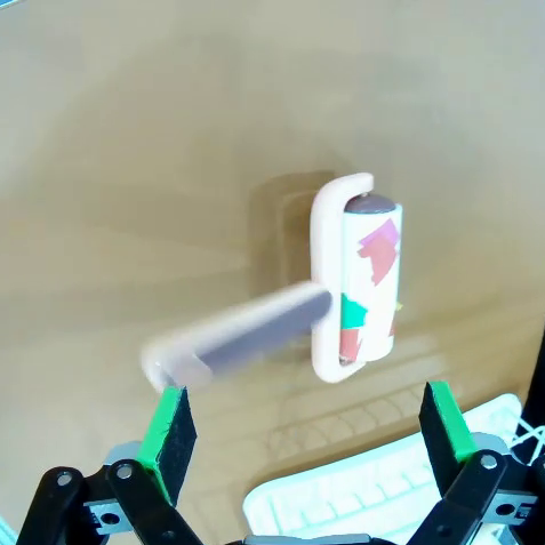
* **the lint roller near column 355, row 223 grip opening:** 5 cm.
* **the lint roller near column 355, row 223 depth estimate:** 23 cm.
